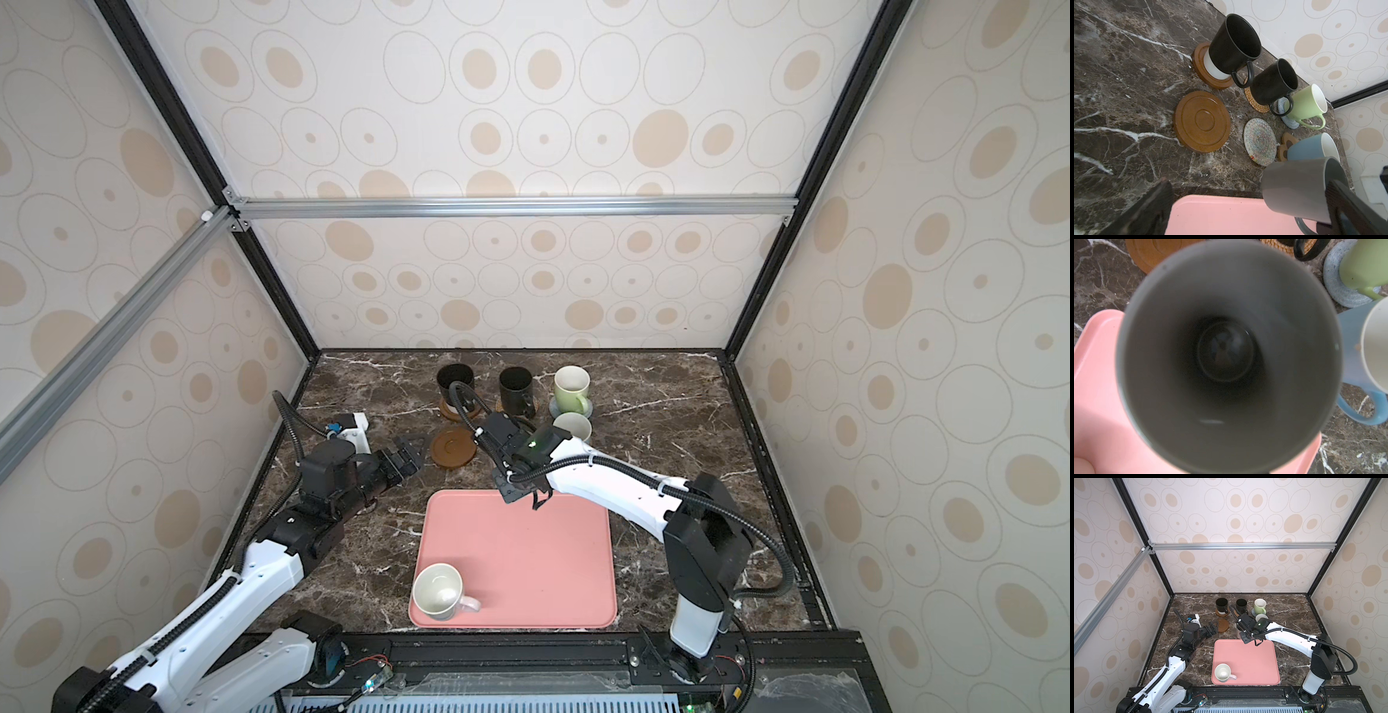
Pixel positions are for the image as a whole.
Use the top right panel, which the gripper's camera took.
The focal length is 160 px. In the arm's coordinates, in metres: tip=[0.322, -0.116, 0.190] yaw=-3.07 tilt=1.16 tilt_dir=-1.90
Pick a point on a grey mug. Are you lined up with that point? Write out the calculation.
Grey mug: pixel (1296, 185)
Going straight down, the gripper lands at: (1159, 198)
Gap right in the picture ≈ 0.144 m
Gap up in the picture ≈ 0.012 m
Picture right, in the arm's axes = (cos(yaw), sin(yaw)) = (cos(-3.07), sin(-3.07)) = (-0.997, -0.072)
Picture up, in the arm's axes = (-sin(yaw), cos(yaw)) = (0.072, -0.997)
Move = gap right · picture right + gap up · picture up = 0.144 · (-0.997, -0.072) + 0.012 · (0.072, -0.997) = (-0.143, -0.022) m
New position = tip + move = (0.322, -0.116) + (-0.143, -0.022) = (0.179, -0.138) m
Distance to move = √((-0.143)² + (-0.022)²) = 0.145 m
Lined up (within 0.02 m)? 0.145 ≥ 0.02, so no
